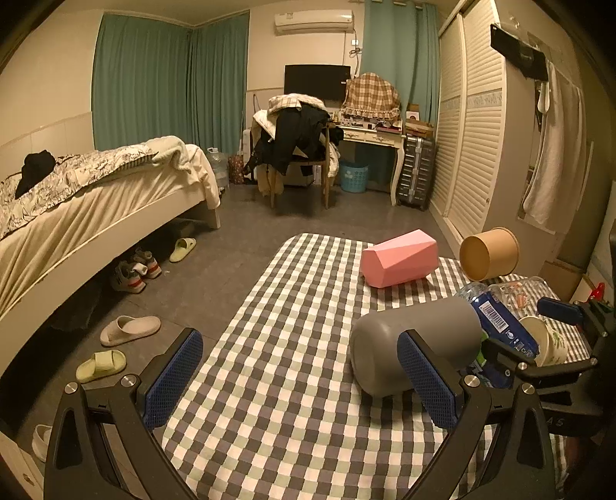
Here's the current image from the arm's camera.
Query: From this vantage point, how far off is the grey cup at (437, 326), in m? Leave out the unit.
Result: 0.15
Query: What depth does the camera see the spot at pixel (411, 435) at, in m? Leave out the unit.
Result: 0.13
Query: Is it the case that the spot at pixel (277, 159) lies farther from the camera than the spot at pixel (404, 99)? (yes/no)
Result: no
